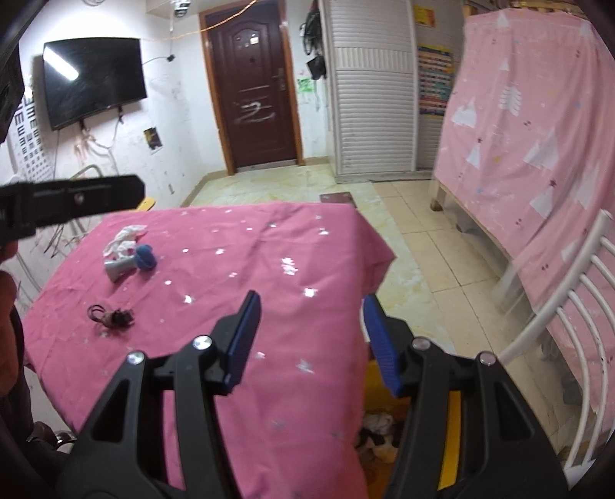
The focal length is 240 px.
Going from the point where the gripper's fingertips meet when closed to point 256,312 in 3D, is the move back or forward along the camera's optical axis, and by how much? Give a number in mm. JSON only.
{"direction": "back", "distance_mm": 23}

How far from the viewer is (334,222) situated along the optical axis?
0.986 feet

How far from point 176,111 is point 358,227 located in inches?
95.05

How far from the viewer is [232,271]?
0.248m

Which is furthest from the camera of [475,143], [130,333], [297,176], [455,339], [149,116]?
[297,176]

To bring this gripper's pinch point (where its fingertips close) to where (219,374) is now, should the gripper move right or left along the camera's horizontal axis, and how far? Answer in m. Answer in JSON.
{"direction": "left", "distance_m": 0.031}

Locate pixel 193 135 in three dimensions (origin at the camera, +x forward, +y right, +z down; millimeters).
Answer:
(2220, -1321, -1194)

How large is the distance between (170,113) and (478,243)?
8.915 ft

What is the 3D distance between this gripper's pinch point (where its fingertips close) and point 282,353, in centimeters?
6.9

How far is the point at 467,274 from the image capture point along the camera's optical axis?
1.123 metres

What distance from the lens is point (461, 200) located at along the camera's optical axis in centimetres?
122.0

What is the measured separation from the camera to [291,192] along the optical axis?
205.7 cm

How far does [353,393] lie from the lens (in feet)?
0.485

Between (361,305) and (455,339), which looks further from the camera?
(455,339)

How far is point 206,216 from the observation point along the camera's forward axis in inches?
13.73

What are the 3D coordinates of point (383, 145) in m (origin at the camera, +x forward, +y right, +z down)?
(1.888, 0.629, -0.851)

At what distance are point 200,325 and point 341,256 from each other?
0.161m

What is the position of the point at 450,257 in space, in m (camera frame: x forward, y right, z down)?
(1.241, 0.831, 0.093)

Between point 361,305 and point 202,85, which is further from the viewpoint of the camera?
point 202,85

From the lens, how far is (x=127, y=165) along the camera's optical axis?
3.947 feet

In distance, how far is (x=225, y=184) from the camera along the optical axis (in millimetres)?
2402

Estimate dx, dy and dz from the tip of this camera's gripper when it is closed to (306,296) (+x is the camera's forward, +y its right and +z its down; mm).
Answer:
(85, -6, 13)

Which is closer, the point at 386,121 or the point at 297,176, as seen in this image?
the point at 386,121

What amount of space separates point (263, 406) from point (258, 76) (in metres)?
2.672

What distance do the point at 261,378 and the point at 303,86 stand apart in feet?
8.290

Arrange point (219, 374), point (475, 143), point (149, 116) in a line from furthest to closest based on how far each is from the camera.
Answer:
point (149, 116), point (475, 143), point (219, 374)

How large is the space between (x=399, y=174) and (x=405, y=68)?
0.999m
